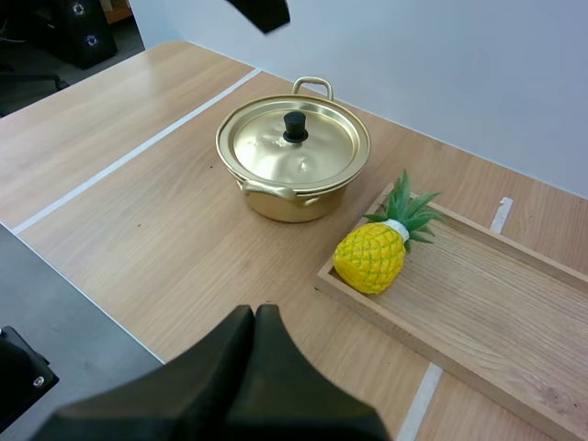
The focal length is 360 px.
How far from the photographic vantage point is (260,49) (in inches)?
23.87

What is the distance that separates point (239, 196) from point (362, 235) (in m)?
0.179

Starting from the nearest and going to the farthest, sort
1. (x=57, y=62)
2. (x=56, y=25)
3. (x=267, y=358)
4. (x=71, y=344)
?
1. (x=267, y=358)
2. (x=71, y=344)
3. (x=56, y=25)
4. (x=57, y=62)

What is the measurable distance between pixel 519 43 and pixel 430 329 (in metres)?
0.322

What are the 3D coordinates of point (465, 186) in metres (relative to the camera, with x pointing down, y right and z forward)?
(-0.048, 0.218, 0.461)

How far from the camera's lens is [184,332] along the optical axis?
32.9cm

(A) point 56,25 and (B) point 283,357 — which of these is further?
(A) point 56,25

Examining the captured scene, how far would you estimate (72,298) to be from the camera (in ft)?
3.720

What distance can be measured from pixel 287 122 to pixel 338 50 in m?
0.220

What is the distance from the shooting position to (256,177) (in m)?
0.349

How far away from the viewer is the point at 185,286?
1.182 feet

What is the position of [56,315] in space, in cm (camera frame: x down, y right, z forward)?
(28.6, -74.3, 109.5)

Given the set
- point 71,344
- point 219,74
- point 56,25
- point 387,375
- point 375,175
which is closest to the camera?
point 387,375

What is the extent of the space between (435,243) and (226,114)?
0.358m

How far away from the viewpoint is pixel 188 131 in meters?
0.519

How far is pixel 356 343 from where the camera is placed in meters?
0.327

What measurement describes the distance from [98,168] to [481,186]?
50.0 centimetres

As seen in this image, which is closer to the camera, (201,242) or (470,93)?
(201,242)

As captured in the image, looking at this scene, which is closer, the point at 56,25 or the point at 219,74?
the point at 219,74

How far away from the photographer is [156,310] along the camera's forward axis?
34.2 cm

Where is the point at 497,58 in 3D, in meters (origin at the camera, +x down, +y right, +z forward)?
(-0.190, 0.230, 0.407)

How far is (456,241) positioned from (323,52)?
13.42 inches

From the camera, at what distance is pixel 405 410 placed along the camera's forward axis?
29.2cm
